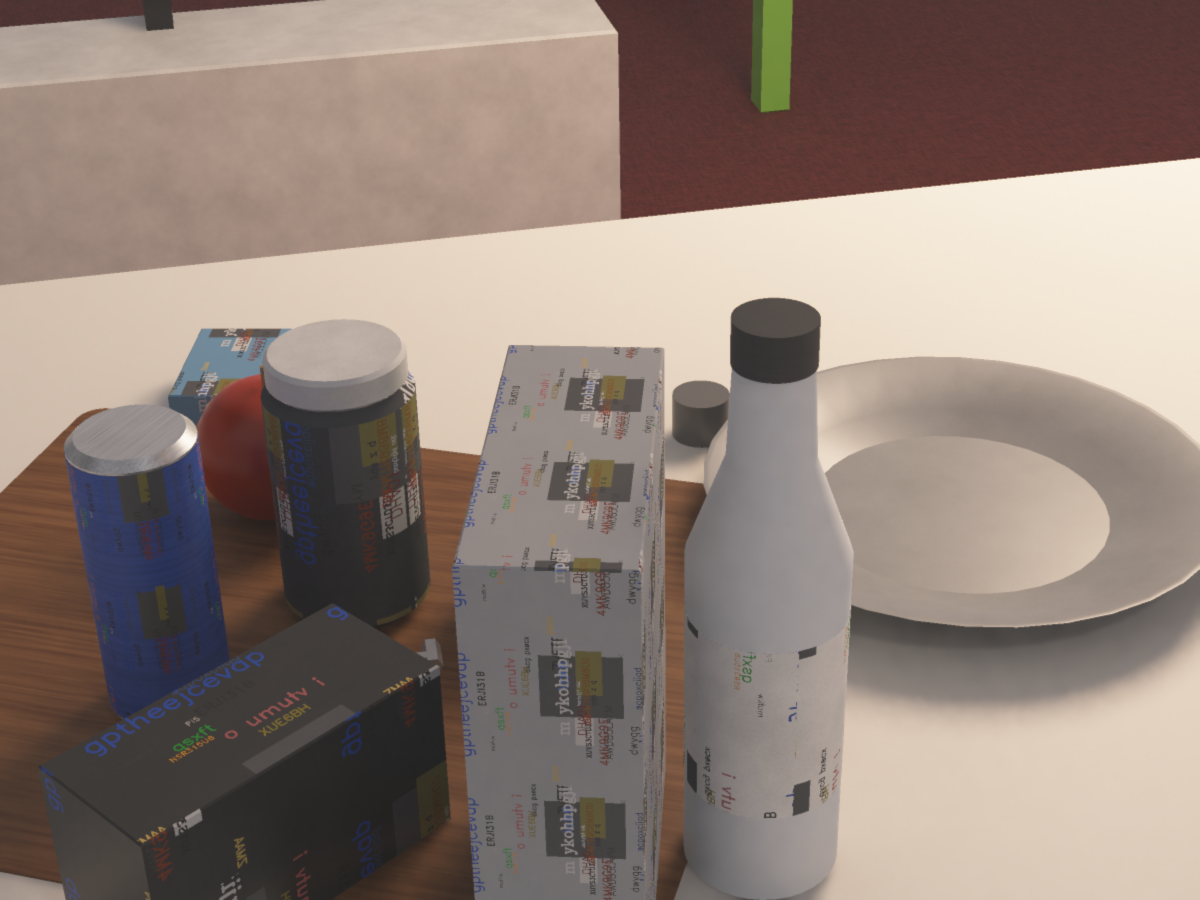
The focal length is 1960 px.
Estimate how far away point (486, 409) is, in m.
1.077
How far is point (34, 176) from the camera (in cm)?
240.6
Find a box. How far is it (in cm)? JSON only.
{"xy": [566, 627], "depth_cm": 59.8}
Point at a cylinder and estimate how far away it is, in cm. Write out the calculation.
Pixel: (699, 412)
Edges: (701, 380), (701, 447)
Size in pixels = 447 - 380 = 67 px
True size ≈ 3.7 cm
Depth = focal length · true size / size in pixels = 1960 · 3.7 / 67 = 108.2 cm
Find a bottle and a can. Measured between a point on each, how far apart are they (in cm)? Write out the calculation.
Bottle: at (766, 626), depth ≈ 67.8 cm
Can: at (147, 551), depth ≈ 78.8 cm
Difference in the image plane ≈ 24.0 cm
Depth difference = 78.8 - 67.8 = 11.0 cm
Straight-line distance = √(difference in the image plane² + depth difference²) = √(24.0² + 11.0²) = 26.4 cm
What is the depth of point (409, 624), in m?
0.901
